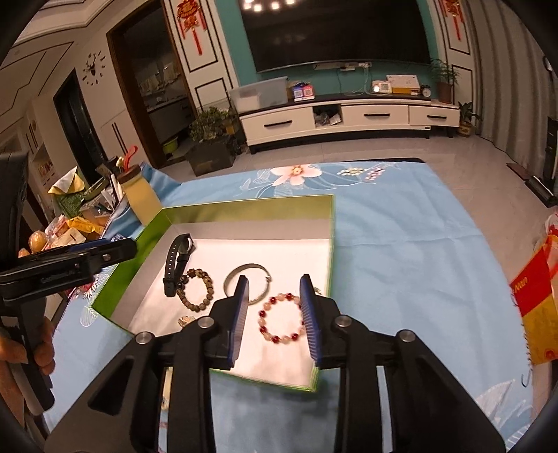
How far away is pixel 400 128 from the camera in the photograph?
1.48 m

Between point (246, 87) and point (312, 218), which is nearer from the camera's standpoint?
point (312, 218)

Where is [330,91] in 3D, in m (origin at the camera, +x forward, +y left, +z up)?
(1.658, -0.503, 1.250)

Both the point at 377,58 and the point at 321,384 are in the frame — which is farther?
the point at 377,58

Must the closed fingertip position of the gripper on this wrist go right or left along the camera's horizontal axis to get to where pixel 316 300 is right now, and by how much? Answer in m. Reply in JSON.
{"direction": "right", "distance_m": 0.018}

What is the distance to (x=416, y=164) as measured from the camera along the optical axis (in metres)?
0.39

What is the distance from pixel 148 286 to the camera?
287mm

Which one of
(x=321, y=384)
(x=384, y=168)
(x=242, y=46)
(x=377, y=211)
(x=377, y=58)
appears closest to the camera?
(x=321, y=384)

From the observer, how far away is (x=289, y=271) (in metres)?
0.26

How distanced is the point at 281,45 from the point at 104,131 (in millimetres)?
2519

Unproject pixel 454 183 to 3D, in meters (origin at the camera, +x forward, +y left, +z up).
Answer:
(0.994, -1.139, 0.274)

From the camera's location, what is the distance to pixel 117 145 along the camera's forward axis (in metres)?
2.19

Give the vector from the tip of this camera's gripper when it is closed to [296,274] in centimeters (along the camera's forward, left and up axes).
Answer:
(13.0, -2.5, -2.2)

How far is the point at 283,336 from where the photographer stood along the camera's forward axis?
200 mm

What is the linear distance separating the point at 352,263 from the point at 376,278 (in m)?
0.04

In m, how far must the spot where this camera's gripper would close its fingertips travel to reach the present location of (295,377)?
0.11

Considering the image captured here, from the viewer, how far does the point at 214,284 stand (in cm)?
27.4

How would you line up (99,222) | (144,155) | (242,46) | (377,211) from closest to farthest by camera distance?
(377,211)
(99,222)
(242,46)
(144,155)

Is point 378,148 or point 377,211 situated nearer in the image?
point 377,211

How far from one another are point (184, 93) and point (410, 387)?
172.83 inches

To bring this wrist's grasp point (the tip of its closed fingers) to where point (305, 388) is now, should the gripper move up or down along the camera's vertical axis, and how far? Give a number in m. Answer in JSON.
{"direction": "down", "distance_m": 0.060}

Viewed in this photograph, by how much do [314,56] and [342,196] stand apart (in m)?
1.78

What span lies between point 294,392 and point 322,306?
0.430ft

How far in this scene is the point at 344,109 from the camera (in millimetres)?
1488

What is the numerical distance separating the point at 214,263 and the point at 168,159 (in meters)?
2.94

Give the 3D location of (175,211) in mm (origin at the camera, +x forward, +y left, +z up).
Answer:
(322, 163, 25)

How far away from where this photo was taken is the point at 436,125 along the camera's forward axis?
146.2cm
